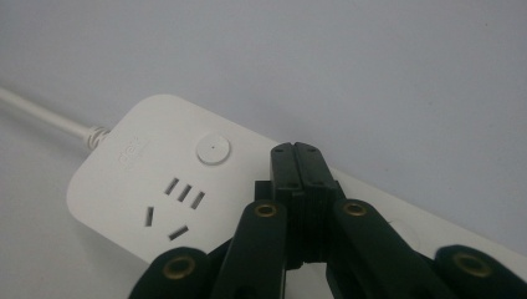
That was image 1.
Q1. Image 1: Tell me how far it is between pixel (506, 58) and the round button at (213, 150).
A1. 216 mm

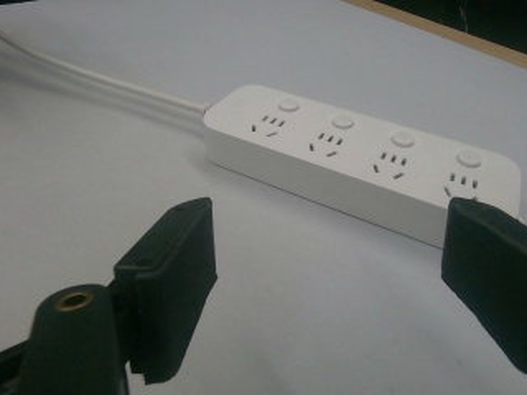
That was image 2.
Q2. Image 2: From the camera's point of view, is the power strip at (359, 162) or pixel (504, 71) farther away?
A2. Pixel (504, 71)

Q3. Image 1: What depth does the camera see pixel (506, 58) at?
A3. 190 mm

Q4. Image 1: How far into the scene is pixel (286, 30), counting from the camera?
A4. 197 mm

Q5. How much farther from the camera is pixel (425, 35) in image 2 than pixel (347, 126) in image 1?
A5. 271 mm

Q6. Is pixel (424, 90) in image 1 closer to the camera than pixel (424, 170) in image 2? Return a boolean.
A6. True

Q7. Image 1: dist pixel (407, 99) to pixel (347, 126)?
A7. 47 mm

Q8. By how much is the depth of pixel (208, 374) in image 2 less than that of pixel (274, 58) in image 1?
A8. 28 mm

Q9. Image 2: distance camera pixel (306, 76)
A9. 354 mm

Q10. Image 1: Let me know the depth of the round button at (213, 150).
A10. 117 mm

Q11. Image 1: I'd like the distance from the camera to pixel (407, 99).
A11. 173 mm

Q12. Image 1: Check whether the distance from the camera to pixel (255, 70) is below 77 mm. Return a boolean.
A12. False

